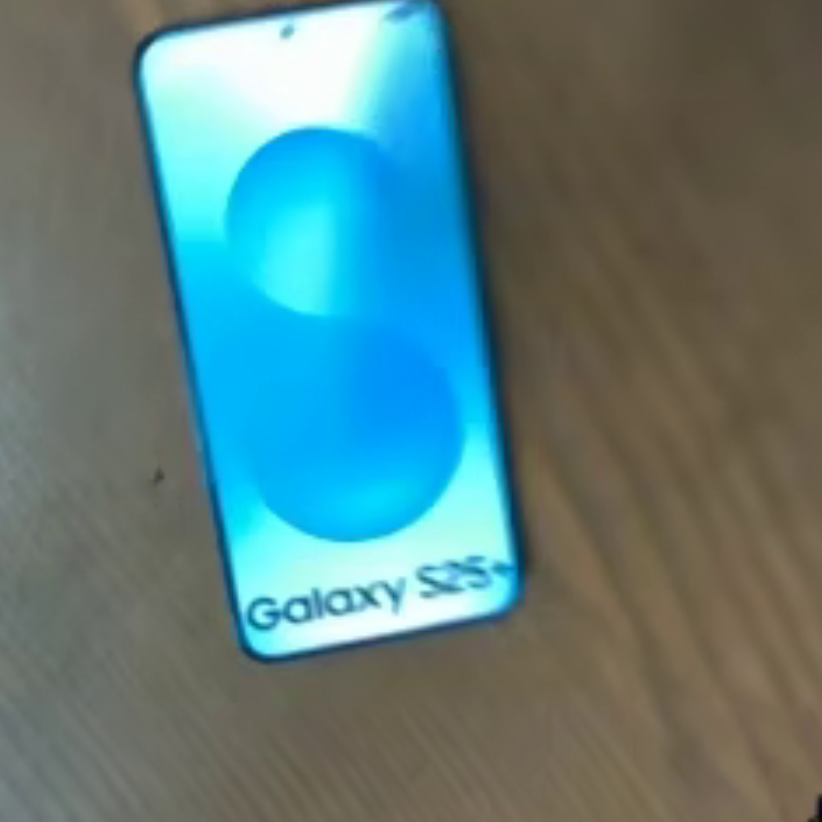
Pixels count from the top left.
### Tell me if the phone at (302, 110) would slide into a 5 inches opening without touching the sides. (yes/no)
Yes.

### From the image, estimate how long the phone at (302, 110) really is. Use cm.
16.0 centimeters.

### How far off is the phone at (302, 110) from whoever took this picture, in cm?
27.8 centimeters.

